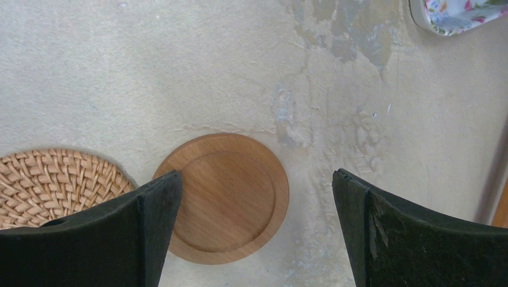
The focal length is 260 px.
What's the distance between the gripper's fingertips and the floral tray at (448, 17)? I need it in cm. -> Estimated at 17.4 cm.
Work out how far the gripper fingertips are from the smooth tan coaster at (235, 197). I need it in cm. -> Roughly 2.9 cm.
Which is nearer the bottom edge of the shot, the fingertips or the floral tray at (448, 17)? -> The fingertips are nearer the bottom of the shot than the floral tray at (448, 17).
